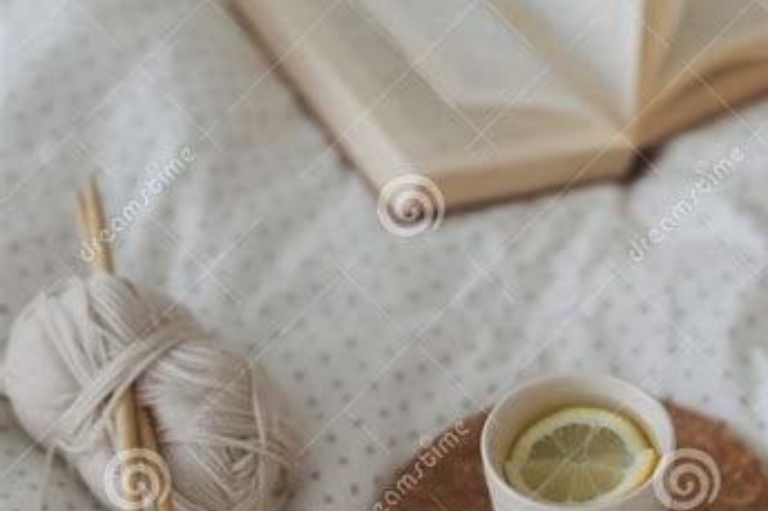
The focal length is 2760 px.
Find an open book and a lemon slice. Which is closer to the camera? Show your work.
Open book: pixel (523, 3), depth: about 141.5 cm
Lemon slice: pixel (579, 456), depth: about 112.0 cm
Compare the depths: 112.0 < 141.5
Answer: lemon slice
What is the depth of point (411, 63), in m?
1.379
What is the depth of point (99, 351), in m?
1.159
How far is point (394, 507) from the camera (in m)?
1.188
